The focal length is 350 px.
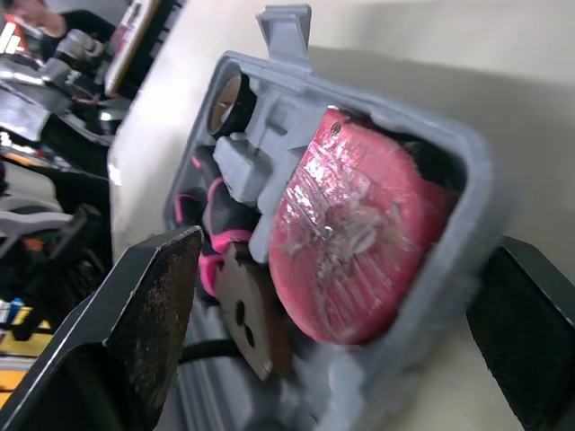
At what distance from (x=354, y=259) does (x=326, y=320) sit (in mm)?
18

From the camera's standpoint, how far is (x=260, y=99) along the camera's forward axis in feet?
0.60

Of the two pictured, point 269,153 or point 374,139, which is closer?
point 374,139

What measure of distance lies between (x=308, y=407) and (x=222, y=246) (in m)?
0.08

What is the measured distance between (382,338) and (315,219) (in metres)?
0.04

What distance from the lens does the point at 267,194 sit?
15.0cm

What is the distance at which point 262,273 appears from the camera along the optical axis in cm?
14.0

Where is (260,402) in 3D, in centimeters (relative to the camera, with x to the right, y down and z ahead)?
(-1.0, 6.5, 12.1)

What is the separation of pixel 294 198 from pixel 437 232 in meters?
0.05

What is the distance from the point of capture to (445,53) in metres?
0.11

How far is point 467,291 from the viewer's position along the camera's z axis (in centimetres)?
8.1

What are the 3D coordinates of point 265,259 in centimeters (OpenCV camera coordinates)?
(-0.9, 1.7, 13.9)

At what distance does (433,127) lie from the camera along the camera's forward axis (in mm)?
89

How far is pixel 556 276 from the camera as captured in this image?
6.6 cm

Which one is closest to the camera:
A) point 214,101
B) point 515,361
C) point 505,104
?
point 515,361

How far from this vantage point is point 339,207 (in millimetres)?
104

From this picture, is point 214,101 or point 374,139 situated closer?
point 374,139

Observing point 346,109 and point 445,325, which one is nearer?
point 445,325

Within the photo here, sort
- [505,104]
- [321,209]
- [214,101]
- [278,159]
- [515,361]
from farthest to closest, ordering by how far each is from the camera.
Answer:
1. [214,101]
2. [278,159]
3. [321,209]
4. [505,104]
5. [515,361]

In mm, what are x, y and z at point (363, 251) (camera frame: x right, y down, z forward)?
(20, 10, 93)

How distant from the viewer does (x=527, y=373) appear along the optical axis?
0.07 metres
